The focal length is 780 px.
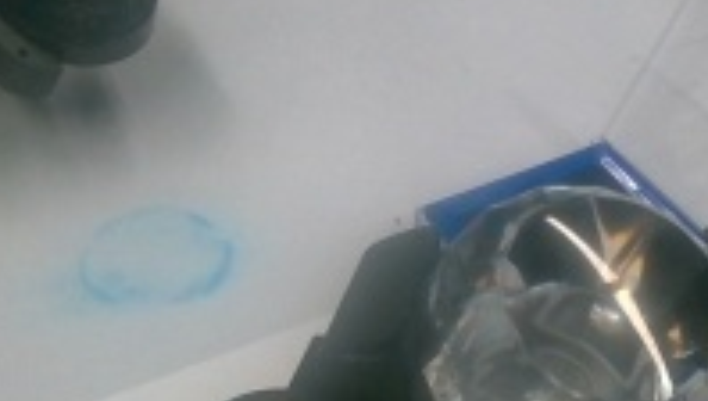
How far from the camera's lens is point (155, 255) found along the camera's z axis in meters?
0.279

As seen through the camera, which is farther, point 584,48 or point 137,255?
point 584,48

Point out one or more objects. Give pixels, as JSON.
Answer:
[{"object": "faceted clear crystal knob", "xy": [591, 334]}]

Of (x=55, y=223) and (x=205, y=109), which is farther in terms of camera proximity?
(x=205, y=109)

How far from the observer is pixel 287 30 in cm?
38.0

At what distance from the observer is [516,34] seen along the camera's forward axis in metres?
0.385

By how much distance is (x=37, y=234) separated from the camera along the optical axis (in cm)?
28.7

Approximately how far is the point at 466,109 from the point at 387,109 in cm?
3.4

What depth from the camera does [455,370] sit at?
0.083 metres

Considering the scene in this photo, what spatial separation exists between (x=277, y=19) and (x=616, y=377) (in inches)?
13.06

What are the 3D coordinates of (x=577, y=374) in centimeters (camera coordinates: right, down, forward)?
(2.3, 1.8, 7.8)

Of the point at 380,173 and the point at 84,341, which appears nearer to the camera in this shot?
the point at 84,341

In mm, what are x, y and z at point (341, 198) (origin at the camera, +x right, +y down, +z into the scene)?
(-3, 0, 299)

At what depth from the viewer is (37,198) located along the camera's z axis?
299 millimetres

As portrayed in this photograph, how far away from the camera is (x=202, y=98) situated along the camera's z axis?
13.47 inches

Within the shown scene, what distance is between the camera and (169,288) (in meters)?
0.269

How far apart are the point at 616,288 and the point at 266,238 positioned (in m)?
0.213

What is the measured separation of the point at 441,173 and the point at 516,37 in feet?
0.359
